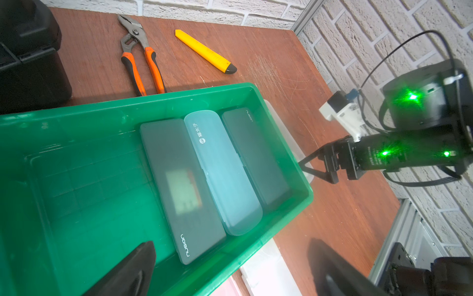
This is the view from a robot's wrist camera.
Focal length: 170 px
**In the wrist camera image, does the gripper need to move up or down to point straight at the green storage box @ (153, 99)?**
up

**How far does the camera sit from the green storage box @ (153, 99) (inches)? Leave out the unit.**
9.2

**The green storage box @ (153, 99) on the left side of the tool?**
Yep.

